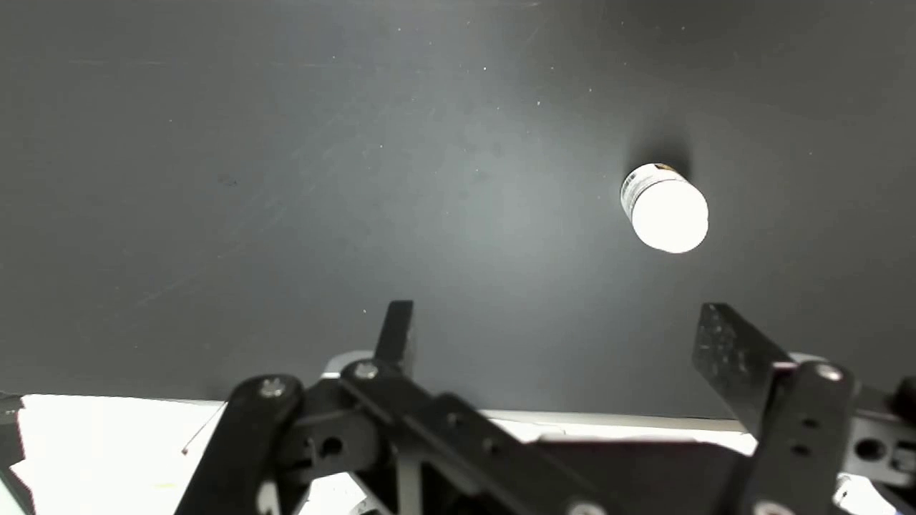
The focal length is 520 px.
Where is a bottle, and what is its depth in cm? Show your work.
Position in the image: (666, 208)
Opposite edges: (637, 235), (690, 182)
Apparent span = sqrt((690 - 637)^2 + (235 - 182)^2) = 75 px
Real span: about 5.6 cm
Depth = focal length * real span / apparent span = 520 * 5.6 / 75 = 38.8 cm
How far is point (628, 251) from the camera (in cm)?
51.7
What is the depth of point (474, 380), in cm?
60.3
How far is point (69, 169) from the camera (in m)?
0.549
